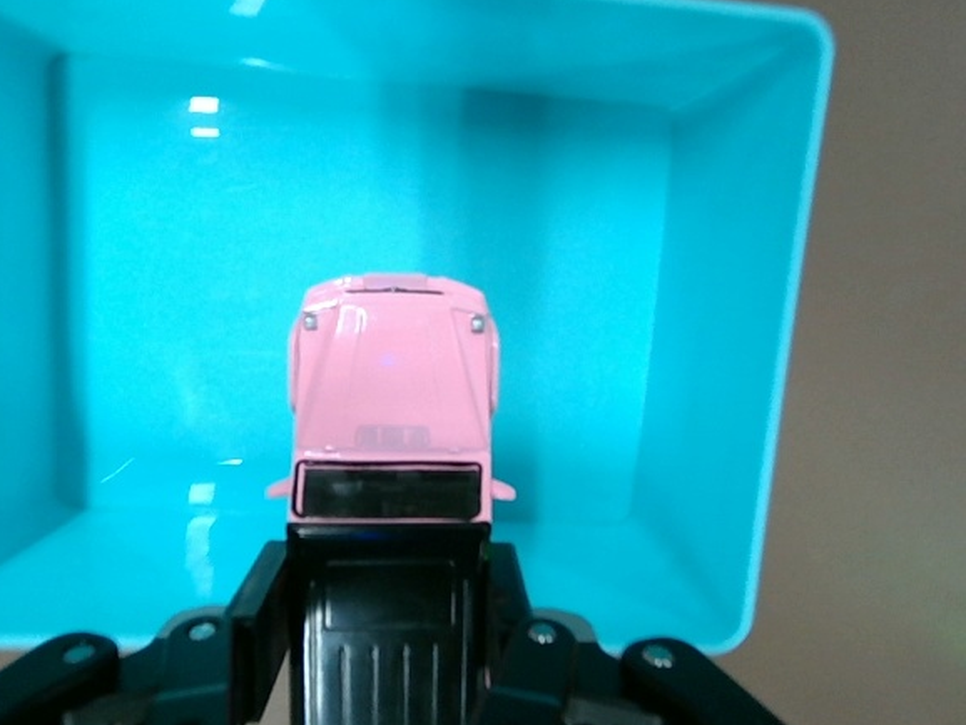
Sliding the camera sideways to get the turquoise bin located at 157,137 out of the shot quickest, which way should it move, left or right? right
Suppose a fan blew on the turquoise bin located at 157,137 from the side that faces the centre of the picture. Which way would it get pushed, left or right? left
